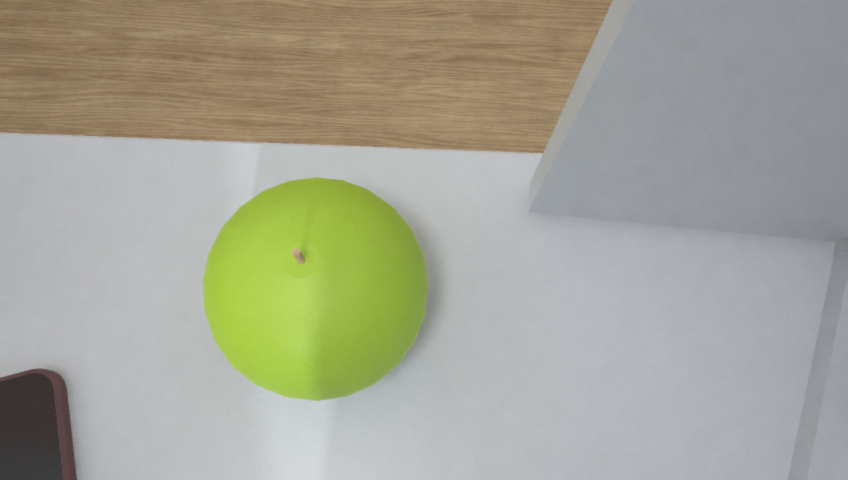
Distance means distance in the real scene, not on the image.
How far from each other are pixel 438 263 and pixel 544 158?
0.219ft

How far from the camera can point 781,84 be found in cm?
17.4

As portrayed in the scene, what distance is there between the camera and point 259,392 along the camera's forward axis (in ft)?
0.869

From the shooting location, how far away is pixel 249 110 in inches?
39.47

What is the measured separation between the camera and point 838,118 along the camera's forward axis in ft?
0.617

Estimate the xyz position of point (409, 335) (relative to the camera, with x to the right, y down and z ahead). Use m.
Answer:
(-0.005, 0.034, 0.223)

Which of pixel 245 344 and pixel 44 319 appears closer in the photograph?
pixel 245 344

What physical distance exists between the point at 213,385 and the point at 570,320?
156 mm

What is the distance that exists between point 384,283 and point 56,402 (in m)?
0.153

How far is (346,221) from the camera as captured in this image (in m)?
0.211

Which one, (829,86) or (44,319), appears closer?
(829,86)

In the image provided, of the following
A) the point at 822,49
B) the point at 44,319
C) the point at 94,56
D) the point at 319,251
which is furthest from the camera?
the point at 94,56

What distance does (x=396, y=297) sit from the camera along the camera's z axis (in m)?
0.212

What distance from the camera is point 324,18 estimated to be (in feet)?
3.466

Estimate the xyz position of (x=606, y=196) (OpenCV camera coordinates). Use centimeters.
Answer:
(7.6, -1.8, 26.2)

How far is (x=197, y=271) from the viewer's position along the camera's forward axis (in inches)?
11.03

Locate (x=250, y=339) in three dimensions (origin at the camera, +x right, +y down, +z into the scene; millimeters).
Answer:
(-57, 32, 205)

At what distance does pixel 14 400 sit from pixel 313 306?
14.8 centimetres

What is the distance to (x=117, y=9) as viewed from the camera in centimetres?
105.6

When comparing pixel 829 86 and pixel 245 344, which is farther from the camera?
pixel 245 344

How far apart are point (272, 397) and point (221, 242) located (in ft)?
0.266

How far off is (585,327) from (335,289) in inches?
4.94

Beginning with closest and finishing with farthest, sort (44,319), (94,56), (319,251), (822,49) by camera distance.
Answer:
(822,49), (319,251), (44,319), (94,56)
